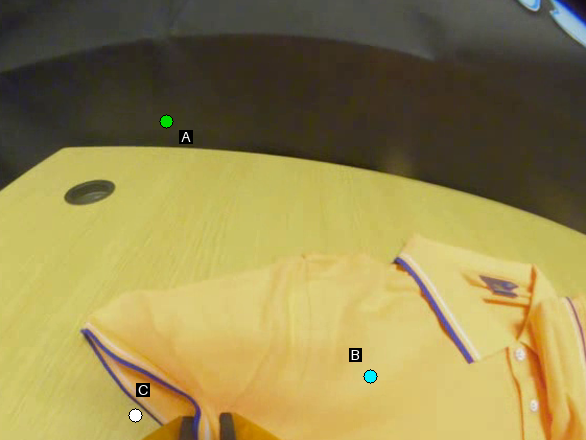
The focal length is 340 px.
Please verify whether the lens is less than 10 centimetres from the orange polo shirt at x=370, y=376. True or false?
false

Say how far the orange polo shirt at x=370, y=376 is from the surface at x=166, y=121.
approx. 41.7 centimetres

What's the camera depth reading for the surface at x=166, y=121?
approx. 42.0 centimetres

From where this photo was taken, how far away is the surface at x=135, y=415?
approx. 12.6 centimetres

